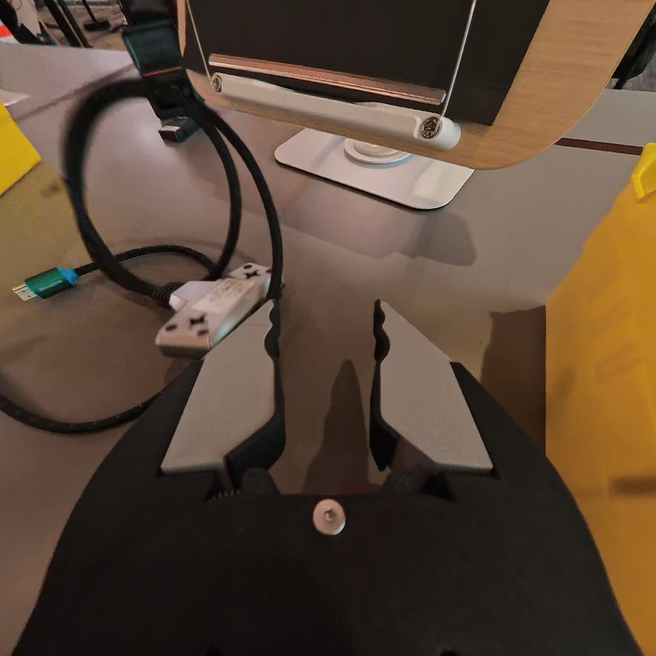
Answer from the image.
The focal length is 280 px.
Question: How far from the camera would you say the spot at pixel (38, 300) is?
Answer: 9.6 in

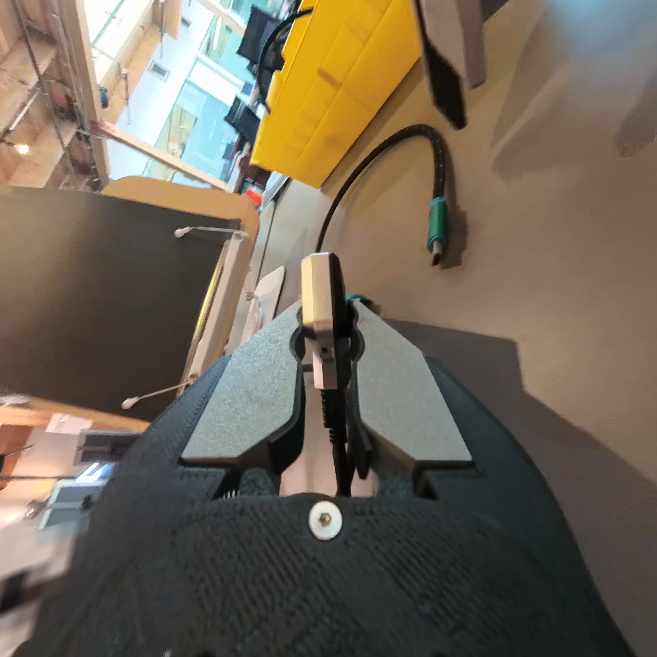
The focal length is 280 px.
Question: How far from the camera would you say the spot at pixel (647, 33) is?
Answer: 4.4 in

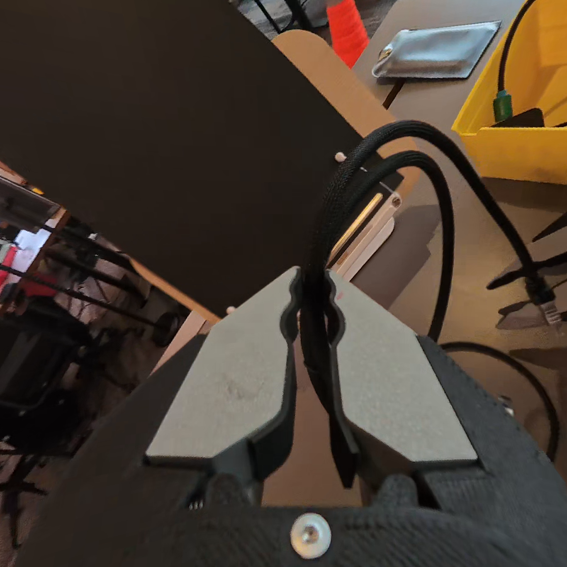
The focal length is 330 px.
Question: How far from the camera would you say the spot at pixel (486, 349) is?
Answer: 14.0 in

